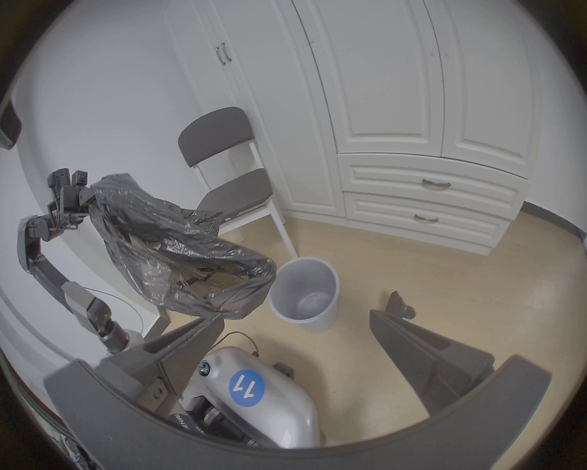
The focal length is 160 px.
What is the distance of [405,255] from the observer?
0.666 m

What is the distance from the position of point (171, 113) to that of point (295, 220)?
119.3 cm

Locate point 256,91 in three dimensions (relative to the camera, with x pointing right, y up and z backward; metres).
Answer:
(-0.168, 0.642, -0.550)

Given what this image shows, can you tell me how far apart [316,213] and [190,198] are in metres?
0.933

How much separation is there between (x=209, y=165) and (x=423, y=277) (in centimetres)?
154.4

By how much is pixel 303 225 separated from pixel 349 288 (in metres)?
0.525

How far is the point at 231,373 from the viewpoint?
12.50 inches

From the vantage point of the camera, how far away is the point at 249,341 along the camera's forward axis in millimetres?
609

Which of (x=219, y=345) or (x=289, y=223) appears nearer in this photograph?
(x=219, y=345)

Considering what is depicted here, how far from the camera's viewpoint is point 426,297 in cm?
50.4

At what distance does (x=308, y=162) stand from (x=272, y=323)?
0.761 metres

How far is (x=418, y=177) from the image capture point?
1.565 feet

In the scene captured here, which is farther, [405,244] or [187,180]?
[187,180]

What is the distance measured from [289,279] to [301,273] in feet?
0.157

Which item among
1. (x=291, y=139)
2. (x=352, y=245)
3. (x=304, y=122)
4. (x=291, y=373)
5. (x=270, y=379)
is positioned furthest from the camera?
(x=352, y=245)

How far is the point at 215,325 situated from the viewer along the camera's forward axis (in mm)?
78

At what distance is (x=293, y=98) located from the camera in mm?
516

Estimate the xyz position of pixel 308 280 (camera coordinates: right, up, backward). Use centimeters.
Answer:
(6.2, -17.8, -62.2)

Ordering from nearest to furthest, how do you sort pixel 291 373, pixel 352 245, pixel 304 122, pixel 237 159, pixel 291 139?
pixel 291 373 → pixel 304 122 → pixel 291 139 → pixel 352 245 → pixel 237 159

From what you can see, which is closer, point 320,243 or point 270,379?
point 270,379

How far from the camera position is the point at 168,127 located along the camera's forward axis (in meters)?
0.776

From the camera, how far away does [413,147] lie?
0.425m

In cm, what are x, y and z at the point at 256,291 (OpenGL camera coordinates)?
(-5.0, -7.6, -20.7)
